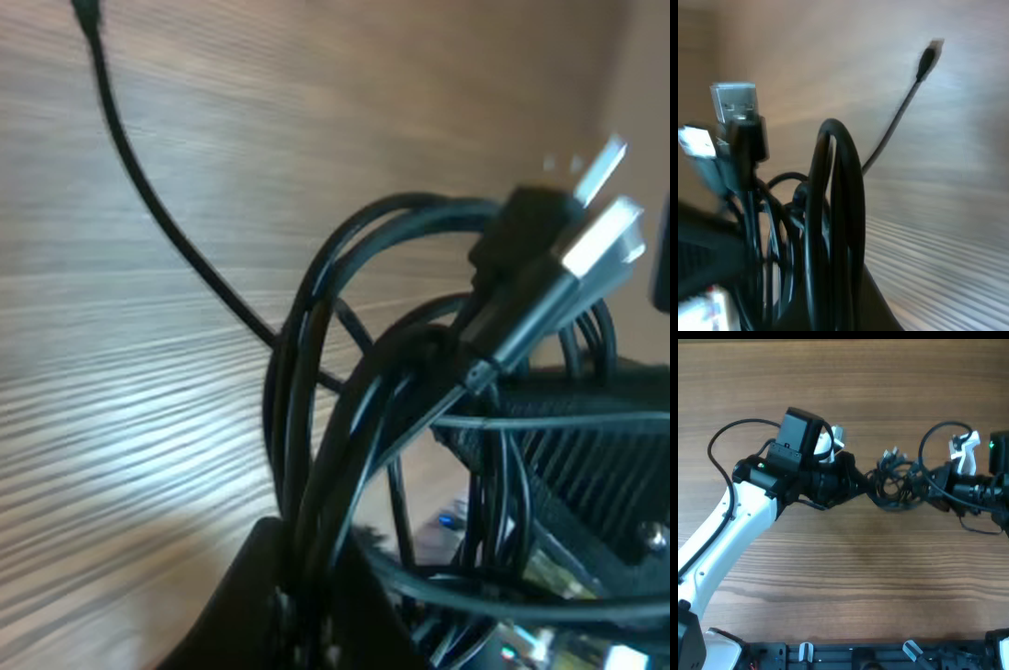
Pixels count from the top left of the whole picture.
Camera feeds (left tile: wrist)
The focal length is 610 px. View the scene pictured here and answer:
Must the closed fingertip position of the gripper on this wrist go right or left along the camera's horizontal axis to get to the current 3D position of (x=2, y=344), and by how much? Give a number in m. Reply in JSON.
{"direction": "left", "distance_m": 0.123}

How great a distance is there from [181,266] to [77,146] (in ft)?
0.251

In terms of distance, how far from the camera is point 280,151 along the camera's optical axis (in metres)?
0.318

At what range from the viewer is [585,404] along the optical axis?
0.509ft

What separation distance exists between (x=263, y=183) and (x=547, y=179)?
0.444 meters

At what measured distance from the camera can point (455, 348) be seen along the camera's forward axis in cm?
10.7

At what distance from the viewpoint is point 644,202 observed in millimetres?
733

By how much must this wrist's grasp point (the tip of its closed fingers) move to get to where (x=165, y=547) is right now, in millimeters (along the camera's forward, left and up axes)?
(245, 92, -88)

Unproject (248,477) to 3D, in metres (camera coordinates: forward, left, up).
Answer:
(0.383, 0.056, -0.091)

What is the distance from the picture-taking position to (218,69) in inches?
10.66

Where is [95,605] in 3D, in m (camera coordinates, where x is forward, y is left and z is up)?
(0.309, 0.125, -0.142)

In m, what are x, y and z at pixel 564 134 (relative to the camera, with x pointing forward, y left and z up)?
(0.661, -0.247, 0.216)

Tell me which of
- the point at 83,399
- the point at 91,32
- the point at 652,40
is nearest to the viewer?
the point at 91,32

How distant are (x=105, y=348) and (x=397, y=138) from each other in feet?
0.793

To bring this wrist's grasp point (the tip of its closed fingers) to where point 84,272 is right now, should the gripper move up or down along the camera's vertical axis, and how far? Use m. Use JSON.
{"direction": "up", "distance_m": 0.060}

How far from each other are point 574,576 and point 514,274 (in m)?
0.096

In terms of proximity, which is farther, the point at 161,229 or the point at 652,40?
the point at 652,40

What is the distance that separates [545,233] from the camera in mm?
111

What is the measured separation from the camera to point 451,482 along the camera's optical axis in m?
0.713

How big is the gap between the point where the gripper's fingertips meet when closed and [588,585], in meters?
0.103

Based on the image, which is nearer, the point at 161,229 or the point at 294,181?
the point at 161,229

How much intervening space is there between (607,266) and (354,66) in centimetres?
28.0

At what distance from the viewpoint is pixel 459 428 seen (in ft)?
0.476

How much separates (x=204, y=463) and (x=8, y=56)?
0.226 m

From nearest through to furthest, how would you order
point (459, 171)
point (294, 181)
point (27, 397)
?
point (27, 397)
point (294, 181)
point (459, 171)

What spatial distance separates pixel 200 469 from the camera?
343 millimetres

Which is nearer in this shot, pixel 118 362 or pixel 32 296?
pixel 32 296
